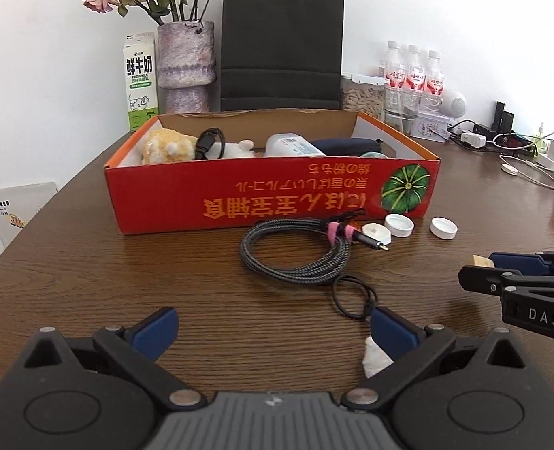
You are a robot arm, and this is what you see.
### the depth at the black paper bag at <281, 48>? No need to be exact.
Approx. 22 inches.

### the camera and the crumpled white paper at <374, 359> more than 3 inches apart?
Yes.

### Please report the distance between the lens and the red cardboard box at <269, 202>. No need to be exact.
Approx. 11 inches.

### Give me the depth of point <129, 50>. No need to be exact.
Approx. 21 inches.

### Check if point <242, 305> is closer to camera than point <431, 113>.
Yes.

